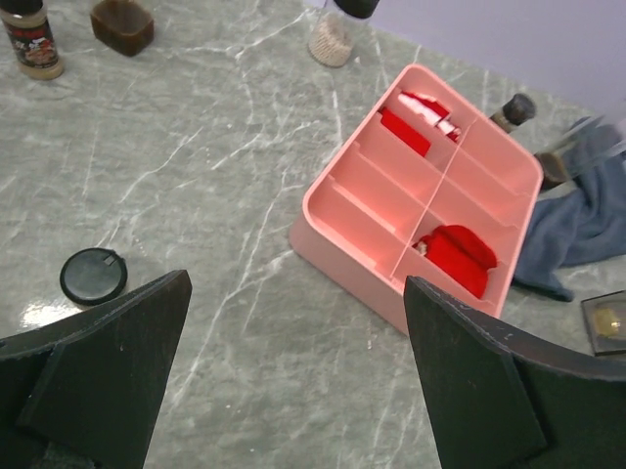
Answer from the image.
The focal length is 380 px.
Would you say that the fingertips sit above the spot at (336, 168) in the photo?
No.
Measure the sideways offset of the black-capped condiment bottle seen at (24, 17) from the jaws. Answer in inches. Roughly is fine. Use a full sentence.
With respect to the gripper tips, the lateral displacement of the black-capped condiment bottle seen at (24, 17) is 10 inches to the left.
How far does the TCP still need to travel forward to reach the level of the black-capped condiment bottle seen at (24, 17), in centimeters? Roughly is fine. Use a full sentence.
The forward offset of the black-capped condiment bottle seen at (24, 17) from the gripper's fingertips along the approach axis is 28 centimeters.
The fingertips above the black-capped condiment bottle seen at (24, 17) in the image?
No.
